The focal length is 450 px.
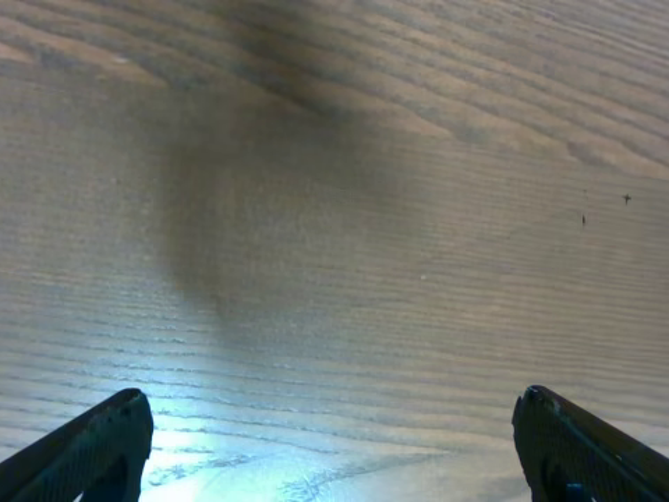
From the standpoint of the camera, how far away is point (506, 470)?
26.4 cm

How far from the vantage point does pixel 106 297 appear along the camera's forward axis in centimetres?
21.8

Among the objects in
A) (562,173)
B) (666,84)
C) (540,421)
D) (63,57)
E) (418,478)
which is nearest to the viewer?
(540,421)

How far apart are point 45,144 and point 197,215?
3.06 inches

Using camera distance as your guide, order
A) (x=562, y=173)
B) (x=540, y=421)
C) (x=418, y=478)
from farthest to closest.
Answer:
1. (x=562, y=173)
2. (x=418, y=478)
3. (x=540, y=421)

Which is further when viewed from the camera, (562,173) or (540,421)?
(562,173)

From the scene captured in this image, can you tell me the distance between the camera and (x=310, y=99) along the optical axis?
0.25 m

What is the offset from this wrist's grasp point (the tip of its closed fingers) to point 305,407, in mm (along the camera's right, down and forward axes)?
(-14, 49, 143)

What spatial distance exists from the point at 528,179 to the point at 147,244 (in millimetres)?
224

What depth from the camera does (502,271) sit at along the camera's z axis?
27.1 centimetres

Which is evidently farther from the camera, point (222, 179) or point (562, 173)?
point (562, 173)

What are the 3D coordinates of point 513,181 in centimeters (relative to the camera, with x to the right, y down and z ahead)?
(10.9, -4.2, 27.6)

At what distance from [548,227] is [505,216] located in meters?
0.03

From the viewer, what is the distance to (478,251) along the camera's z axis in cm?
26.8

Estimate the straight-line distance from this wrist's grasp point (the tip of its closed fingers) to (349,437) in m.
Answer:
0.16

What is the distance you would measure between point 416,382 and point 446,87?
0.568ft

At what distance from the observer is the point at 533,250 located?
0.907 ft

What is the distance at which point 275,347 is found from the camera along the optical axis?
0.24m

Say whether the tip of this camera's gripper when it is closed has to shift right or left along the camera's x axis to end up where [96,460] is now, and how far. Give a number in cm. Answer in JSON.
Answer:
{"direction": "left", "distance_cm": 3.9}

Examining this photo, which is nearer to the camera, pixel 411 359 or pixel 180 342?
pixel 180 342

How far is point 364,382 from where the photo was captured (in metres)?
0.25

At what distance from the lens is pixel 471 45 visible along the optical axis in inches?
10.79

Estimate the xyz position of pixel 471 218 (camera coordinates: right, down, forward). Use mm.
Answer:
(81, -19, 268)

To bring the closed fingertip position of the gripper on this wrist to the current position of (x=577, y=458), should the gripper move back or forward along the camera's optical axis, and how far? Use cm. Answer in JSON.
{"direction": "back", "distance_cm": 2.2}

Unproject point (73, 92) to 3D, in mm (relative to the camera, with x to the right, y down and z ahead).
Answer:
(-128, -77, 219)

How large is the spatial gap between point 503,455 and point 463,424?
0.03m

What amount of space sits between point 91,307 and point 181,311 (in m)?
0.04
